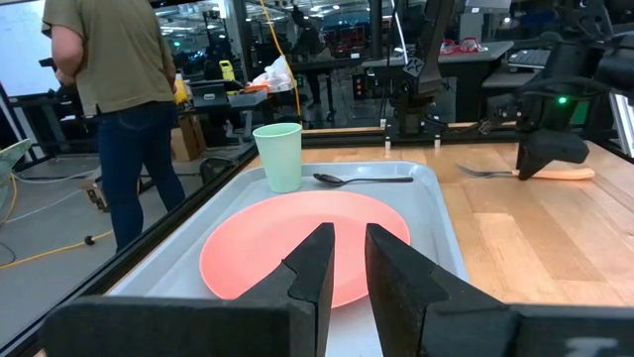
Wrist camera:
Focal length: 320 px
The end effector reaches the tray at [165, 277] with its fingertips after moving 191 mm to the left, 177 mm down and 215 mm forward.
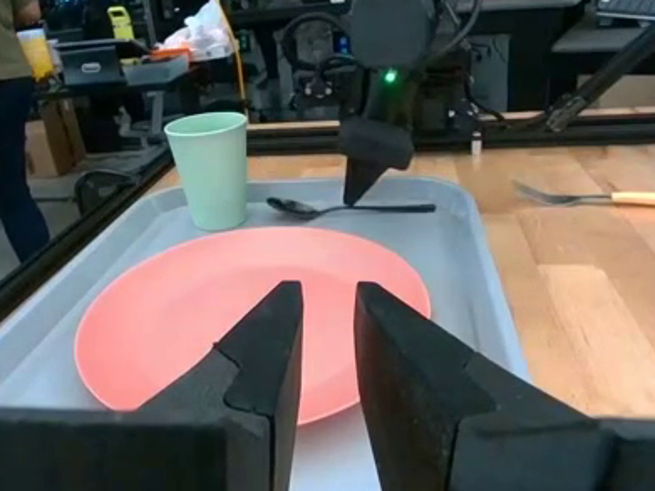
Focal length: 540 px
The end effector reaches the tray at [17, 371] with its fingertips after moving 191 mm to the left, 176 mm down and 216 mm forward.
